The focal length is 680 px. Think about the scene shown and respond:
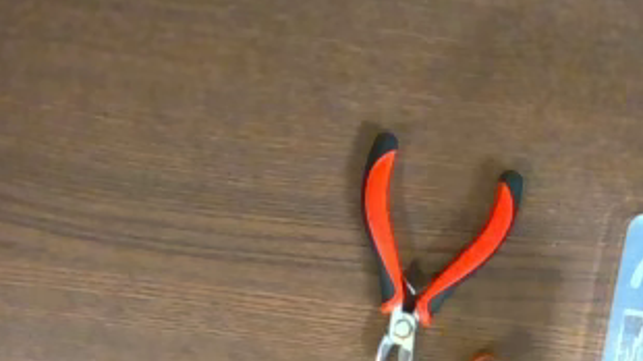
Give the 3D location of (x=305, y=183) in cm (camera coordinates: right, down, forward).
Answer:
(-0.7, 0.2, 32.5)

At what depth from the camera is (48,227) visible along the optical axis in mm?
323

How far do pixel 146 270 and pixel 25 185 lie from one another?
0.070 m

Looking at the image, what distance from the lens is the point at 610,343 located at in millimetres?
314

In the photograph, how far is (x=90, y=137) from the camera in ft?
1.076

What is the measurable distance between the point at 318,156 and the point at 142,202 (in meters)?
0.086

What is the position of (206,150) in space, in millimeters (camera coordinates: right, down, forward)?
(-54, -14, 327)

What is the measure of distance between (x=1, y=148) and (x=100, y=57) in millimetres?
63

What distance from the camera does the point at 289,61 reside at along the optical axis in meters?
0.332

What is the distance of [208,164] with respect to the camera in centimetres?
32.6

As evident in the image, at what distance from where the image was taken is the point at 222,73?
13.05 inches

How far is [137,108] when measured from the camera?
33.0cm

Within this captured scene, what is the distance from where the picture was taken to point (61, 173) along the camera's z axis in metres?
0.326

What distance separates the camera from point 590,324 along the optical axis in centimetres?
31.6

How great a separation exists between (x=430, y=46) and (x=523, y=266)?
0.383ft

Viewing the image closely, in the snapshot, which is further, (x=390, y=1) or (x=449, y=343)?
(x=390, y=1)

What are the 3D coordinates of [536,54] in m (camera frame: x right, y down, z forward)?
(0.107, -0.062, 0.332)

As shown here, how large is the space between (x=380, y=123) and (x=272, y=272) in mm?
88

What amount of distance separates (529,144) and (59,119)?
22.7 centimetres
